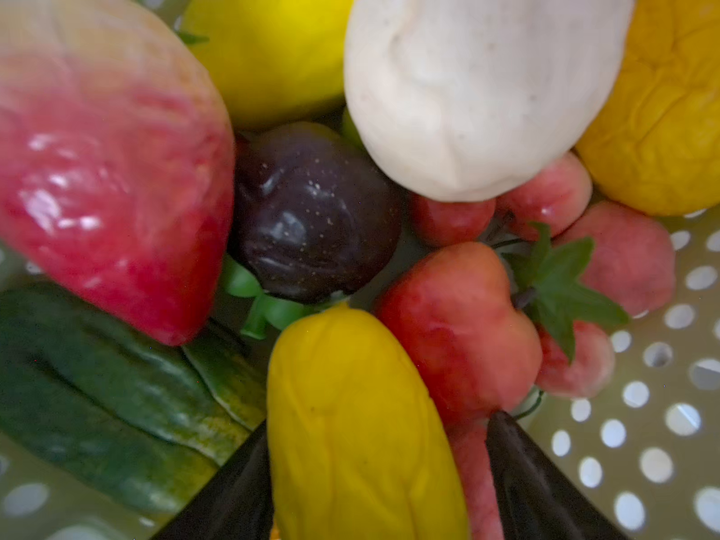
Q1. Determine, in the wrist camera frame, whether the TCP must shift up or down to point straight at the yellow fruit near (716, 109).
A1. Up.

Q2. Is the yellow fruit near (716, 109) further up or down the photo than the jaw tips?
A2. Up.

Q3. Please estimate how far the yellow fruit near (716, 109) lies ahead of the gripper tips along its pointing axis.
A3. About 1.0 inches.

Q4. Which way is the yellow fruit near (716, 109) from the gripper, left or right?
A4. Right.

